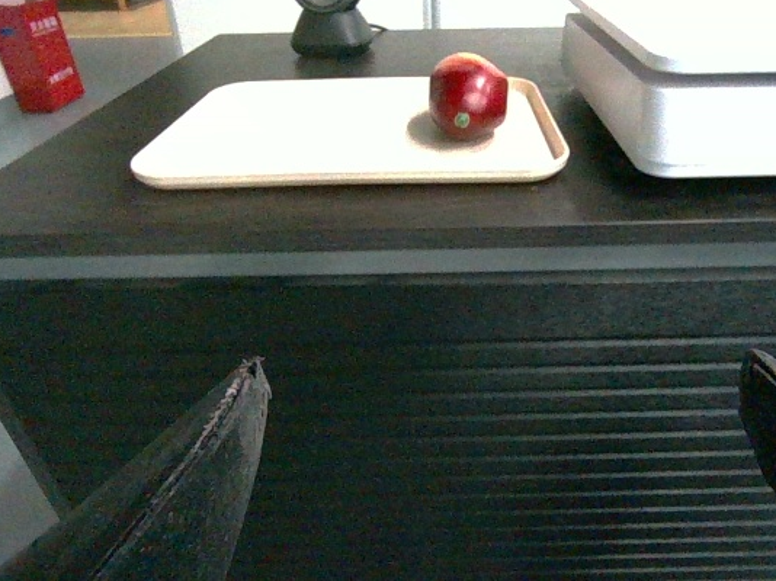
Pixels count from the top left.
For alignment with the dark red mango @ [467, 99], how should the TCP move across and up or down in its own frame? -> 6 mm to the right / 54 mm down
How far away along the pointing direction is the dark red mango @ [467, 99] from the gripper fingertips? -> 342 mm
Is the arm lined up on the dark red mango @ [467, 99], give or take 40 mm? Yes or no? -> No
